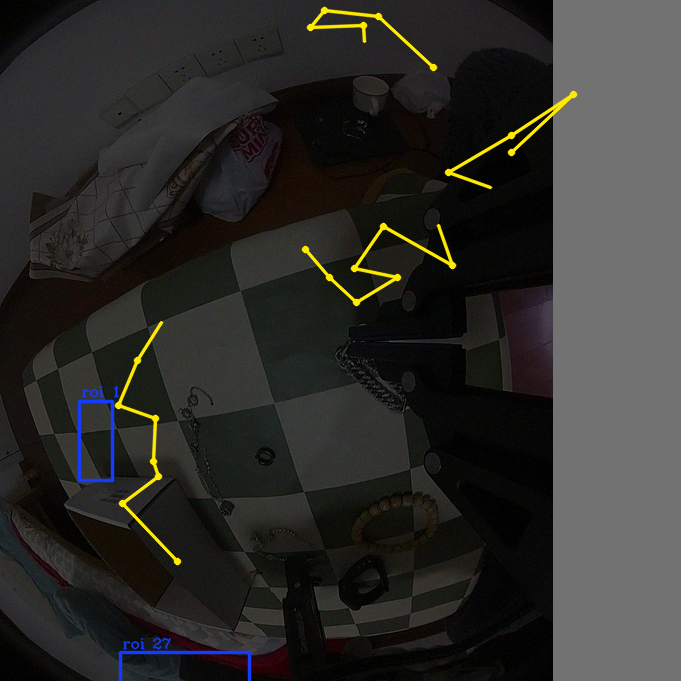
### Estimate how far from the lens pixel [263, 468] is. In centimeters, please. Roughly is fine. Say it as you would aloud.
Eighteen centimetres.

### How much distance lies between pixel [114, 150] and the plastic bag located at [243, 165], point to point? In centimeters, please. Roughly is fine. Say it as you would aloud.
Twenty-eight centimetres.

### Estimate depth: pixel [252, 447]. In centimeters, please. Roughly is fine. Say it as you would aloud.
Eighteen centimetres.

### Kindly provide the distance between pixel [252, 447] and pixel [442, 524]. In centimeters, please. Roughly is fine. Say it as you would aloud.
Eighteen centimetres.

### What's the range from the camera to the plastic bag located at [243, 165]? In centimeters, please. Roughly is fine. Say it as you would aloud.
Forty-five centimetres.

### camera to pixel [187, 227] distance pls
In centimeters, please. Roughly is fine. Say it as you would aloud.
Sixty-two centimetres.

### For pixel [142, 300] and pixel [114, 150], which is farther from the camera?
Pixel [114, 150].

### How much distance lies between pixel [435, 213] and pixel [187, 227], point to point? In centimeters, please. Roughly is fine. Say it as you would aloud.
Seventy centimetres.

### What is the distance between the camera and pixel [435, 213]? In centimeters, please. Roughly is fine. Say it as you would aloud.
Six centimetres.

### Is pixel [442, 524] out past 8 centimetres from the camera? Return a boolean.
True

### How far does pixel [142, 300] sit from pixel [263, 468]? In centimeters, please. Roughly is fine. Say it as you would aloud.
Sixteen centimetres.

